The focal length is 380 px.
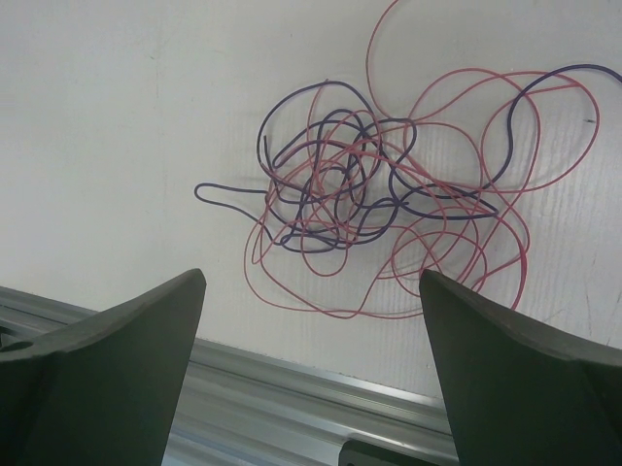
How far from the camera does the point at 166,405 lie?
11.2cm

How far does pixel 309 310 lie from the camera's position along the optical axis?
276 millimetres

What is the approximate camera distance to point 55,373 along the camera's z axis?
0.064 meters

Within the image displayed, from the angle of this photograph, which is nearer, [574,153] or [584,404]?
[584,404]

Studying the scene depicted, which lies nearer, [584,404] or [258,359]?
[584,404]

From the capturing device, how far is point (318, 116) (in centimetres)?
25.3

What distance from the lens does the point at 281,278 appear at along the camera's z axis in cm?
28.4

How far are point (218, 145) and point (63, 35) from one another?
0.611 feet

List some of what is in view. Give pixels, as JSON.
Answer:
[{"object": "cables", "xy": [389, 185]}]

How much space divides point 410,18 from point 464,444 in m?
0.221

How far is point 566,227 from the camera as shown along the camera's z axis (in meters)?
0.210

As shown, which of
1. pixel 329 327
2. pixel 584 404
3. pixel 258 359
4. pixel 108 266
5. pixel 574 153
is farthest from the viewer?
pixel 108 266

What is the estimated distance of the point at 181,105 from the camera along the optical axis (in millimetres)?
292

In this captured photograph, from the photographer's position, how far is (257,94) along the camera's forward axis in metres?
0.267

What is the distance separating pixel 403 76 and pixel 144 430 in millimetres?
221

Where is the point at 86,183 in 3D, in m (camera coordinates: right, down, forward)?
(-0.209, -0.045, 0.342)

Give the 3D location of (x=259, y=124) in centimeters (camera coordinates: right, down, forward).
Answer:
(-4.0, -7.7, 27.0)

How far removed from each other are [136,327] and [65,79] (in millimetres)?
340
